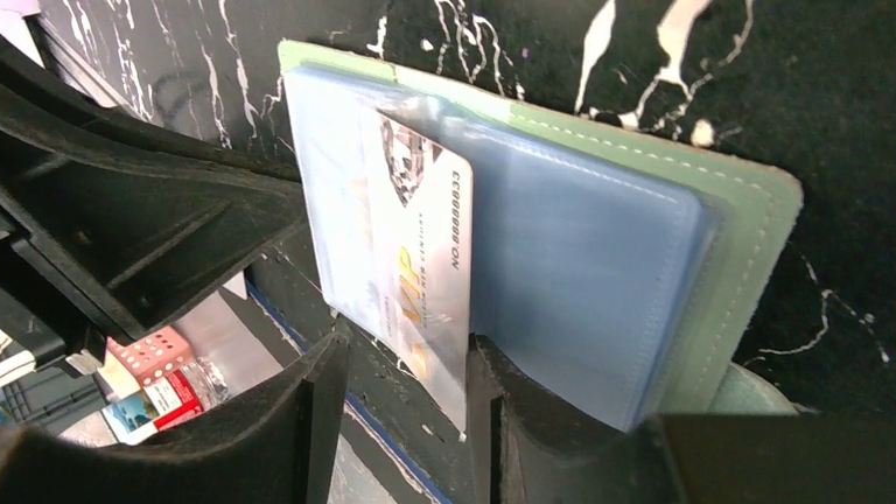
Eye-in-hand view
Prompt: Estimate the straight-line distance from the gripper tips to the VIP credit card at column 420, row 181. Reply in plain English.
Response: That's about 4.8 cm.

